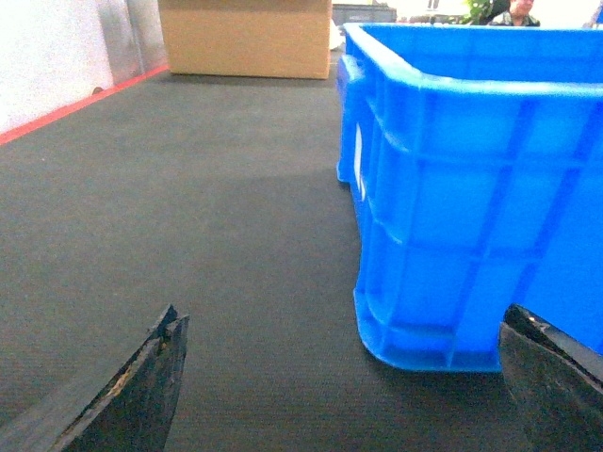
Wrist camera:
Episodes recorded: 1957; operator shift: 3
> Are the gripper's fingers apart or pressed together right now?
The gripper is open, with its two fingers spread wide apart.
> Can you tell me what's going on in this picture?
Two dark gripper fingers reach over a dark grey surface with a big blue plastic bin on the right and a brown cardboard box in the background.
> Let me know the depth of the spot at (502, 365).
0.101 m
> Is the spot at (580, 217) nearer to the point the photo was taken from than the dark matted bench located at (189, 236)? Write 1 for yes and 0 for no.
1
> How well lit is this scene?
The scene is lit brightly enough to make out the surface and the objects on it clearly.
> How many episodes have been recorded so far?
1957 episodes
